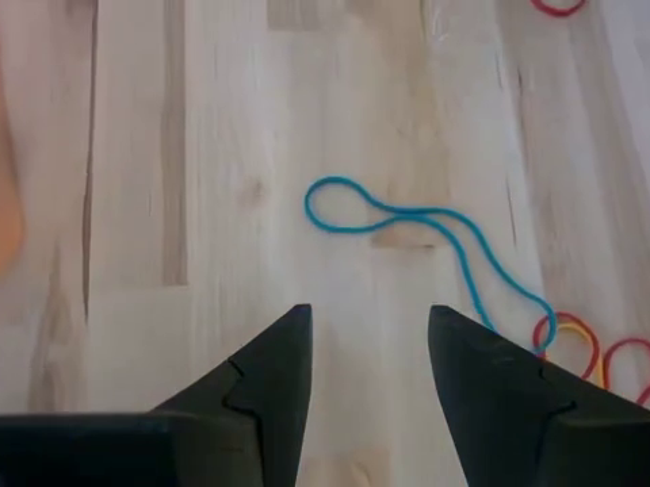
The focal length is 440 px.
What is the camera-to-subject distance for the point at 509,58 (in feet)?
0.82

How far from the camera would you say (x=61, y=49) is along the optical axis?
22.1cm

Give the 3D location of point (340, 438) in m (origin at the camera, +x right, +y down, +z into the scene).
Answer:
(0.007, 0.088, 0.196)

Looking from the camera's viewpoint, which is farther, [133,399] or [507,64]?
[507,64]

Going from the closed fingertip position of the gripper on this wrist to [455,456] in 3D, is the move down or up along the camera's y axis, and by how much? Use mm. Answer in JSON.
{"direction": "down", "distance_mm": 79}

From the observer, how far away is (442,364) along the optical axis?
3.81 inches

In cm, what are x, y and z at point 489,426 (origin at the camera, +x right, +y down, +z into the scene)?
(2.8, 3.1, 7.4)

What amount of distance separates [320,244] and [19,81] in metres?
0.17

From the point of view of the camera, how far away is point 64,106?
21.5 cm

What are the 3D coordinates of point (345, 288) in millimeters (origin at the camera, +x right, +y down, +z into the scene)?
(10, 22, 211)

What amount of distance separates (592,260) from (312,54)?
18.5 cm

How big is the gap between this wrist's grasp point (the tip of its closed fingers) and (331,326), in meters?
0.10

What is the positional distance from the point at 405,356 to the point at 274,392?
0.15 metres

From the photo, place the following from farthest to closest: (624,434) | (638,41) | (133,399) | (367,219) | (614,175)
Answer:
(638,41) → (614,175) → (367,219) → (133,399) → (624,434)

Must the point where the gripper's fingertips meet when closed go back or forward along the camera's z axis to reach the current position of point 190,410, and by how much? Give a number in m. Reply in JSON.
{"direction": "back", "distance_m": 0.051}

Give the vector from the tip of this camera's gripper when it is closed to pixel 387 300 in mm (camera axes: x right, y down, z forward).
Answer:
(18, 8, 103)

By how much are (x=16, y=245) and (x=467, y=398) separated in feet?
0.67

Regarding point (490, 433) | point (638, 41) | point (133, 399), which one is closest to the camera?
point (490, 433)

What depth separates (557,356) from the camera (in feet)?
0.70

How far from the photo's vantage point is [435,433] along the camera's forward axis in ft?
0.66

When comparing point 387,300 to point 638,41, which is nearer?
point 387,300

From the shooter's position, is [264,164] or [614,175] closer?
[264,164]

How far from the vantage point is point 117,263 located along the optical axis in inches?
7.97

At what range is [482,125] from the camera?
238 millimetres

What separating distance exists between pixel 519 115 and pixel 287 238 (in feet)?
0.48

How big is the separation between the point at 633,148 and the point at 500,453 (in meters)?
0.24

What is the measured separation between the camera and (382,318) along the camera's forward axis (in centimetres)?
21.0
